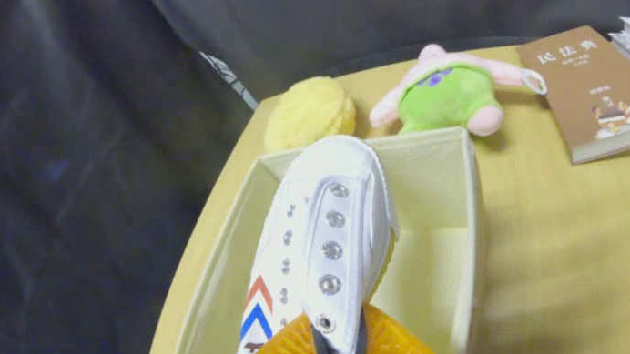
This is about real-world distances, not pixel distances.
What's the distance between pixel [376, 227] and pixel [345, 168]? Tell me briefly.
From pixel [376, 227] to pixel [345, 168] it is 40 mm.
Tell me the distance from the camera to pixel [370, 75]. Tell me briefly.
Pixel [370, 75] lies at roughly 593 mm from the camera.
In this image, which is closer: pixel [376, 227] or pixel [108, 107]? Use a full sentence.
Measured from the camera, the closer of pixel [376, 227] and pixel [108, 107] is pixel [376, 227].
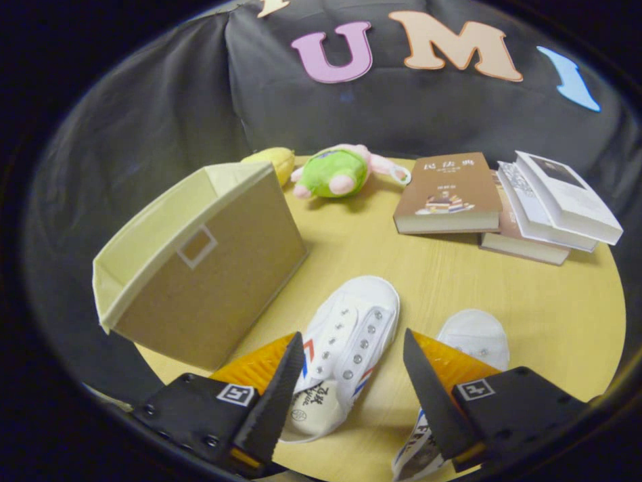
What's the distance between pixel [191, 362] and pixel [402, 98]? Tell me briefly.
From pixel [191, 362] to pixel [402, 98] it is 855 mm.
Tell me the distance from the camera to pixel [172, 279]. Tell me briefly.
Pixel [172, 279] lies at roughly 176 mm from the camera.
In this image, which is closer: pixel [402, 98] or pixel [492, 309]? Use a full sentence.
Measured from the camera, the closer of pixel [402, 98] and pixel [492, 309] is pixel [492, 309].
